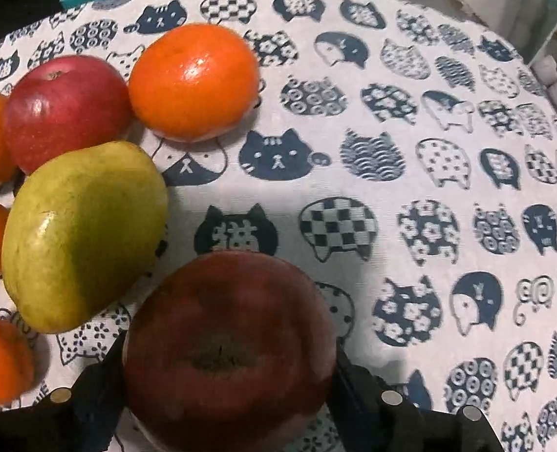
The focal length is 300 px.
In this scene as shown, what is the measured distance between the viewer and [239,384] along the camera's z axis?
61mm

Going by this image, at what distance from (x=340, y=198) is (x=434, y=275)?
0.210 feet

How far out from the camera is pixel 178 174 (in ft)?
0.49

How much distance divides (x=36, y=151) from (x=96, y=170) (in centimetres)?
4.8

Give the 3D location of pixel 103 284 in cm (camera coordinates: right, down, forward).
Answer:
(-5.7, 1.9, 8.6)

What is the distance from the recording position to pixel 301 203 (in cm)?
15.1

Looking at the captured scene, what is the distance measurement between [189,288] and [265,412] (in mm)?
37

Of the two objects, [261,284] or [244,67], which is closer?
[261,284]

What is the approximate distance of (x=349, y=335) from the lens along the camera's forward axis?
128 mm

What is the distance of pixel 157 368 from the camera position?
62 millimetres

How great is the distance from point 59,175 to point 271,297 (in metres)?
0.08

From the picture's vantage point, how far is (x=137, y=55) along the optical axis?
0.566ft

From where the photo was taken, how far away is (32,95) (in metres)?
0.09

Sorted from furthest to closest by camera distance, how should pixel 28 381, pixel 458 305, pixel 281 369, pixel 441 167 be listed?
pixel 441 167 → pixel 458 305 → pixel 28 381 → pixel 281 369

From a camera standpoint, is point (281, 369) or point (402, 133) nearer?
point (281, 369)

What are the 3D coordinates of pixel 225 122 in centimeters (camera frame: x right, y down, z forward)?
(-2.2, -4.8, 13.1)

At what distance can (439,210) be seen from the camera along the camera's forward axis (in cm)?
15.6

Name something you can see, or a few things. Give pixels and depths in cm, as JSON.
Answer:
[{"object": "dark red apple", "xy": [231, 355], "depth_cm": 6.4}]
